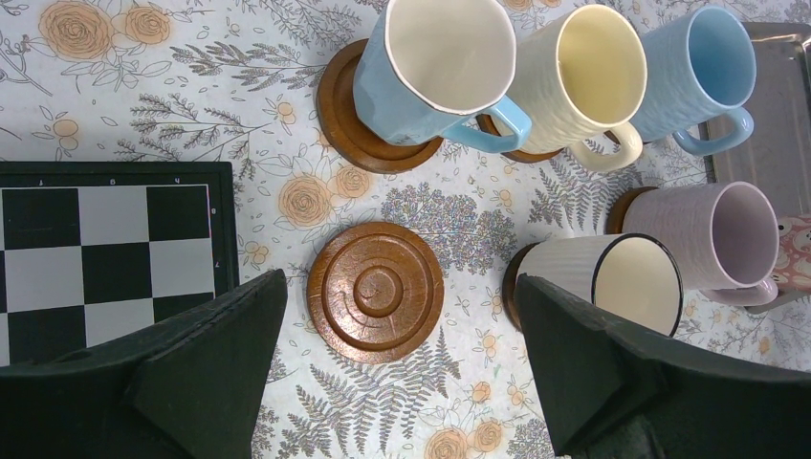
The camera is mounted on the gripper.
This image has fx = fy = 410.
Question: Work out which of the chequered board at (108, 263) and the pink cup at (711, 220) is closer to the camera.
Answer: The chequered board

Question: Distance between the chequered board at (108, 263) and the pink cup at (711, 220) please
Don't use digits.
Answer: Forty-four centimetres

Question: Grasp planning: width of the orange-brown coaster at (376, 287)? Don't use digits.
Answer: Eleven centimetres

Question: How far does the camera sit from the orange-brown coaster at (376, 287)? Don't use digits.
Answer: Thirty-two centimetres

